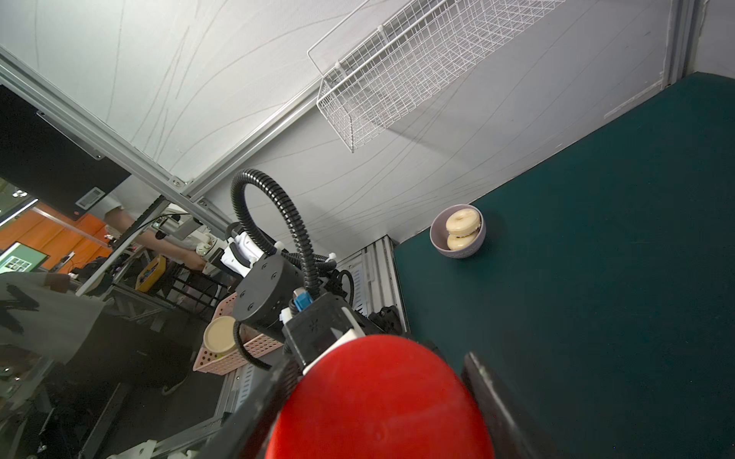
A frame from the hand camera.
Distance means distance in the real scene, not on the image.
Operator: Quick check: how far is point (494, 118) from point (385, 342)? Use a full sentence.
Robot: In the real scene, point (494, 118) and point (385, 342) are separated by 59.9 cm, point to point.
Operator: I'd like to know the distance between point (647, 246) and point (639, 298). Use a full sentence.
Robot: The distance of point (647, 246) from point (639, 298) is about 8.7 cm.
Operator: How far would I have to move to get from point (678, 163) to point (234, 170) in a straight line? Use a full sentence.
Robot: In the real scene, point (678, 163) and point (234, 170) are separated by 84.3 cm, point to point.
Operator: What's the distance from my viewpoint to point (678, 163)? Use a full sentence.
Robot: Point (678, 163) appears at a camera distance of 45.1 cm.
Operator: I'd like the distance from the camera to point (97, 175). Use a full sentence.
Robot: From the viewpoint of this photo, point (97, 175) is 56.3 cm away.
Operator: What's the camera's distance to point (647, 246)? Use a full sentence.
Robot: From the viewpoint of this photo, point (647, 246) is 40.2 cm away.
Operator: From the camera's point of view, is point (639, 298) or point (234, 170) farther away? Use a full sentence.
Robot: Out of point (234, 170) and point (639, 298), the one further from the camera is point (234, 170).
